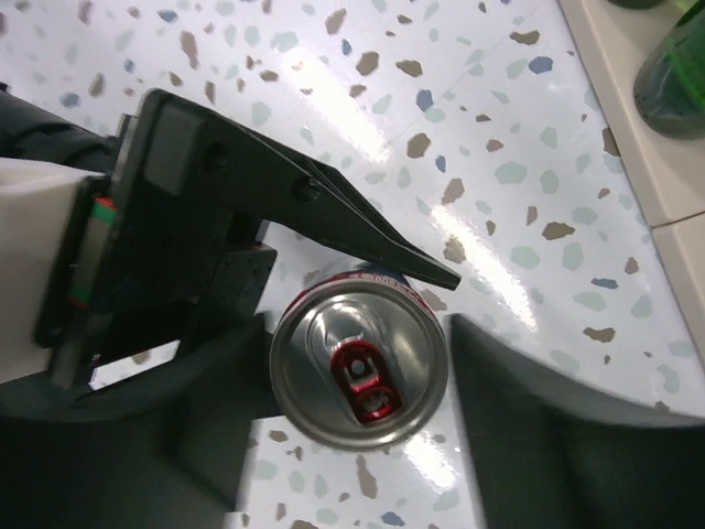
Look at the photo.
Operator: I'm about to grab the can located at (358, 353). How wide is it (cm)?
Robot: Close to 5.2 centimeters.
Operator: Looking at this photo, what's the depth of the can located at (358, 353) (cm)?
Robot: I'd estimate 12.4 centimeters.
